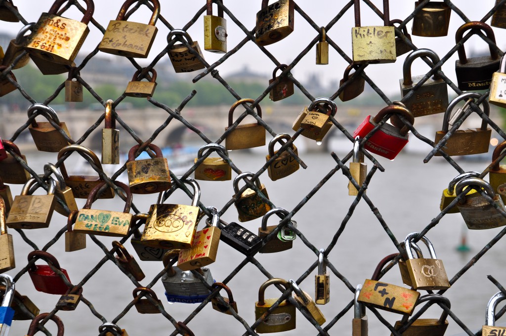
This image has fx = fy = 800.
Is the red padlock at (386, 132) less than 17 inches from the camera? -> No.
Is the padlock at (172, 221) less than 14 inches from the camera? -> No.
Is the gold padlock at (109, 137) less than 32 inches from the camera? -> Yes.
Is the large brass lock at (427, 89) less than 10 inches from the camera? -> No.
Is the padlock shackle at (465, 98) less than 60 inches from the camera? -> Yes.
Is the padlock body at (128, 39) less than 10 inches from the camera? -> No.
